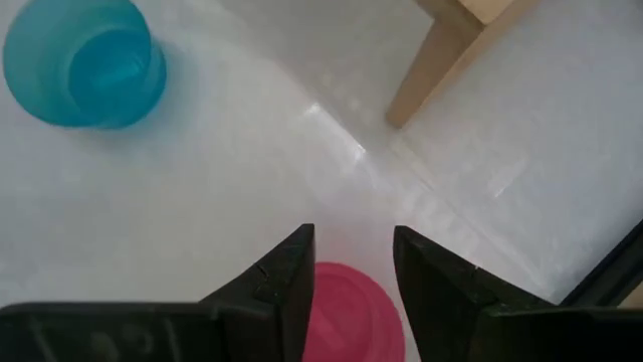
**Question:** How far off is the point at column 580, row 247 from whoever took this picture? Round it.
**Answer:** 0.30 m

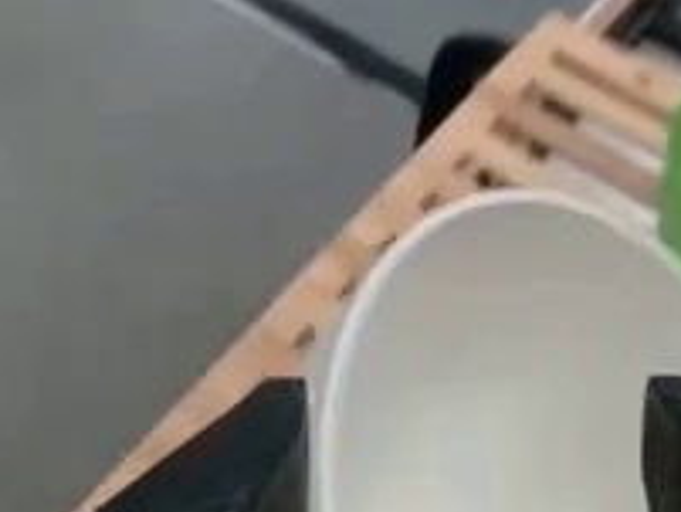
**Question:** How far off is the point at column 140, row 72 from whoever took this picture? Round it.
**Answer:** 1.84 m

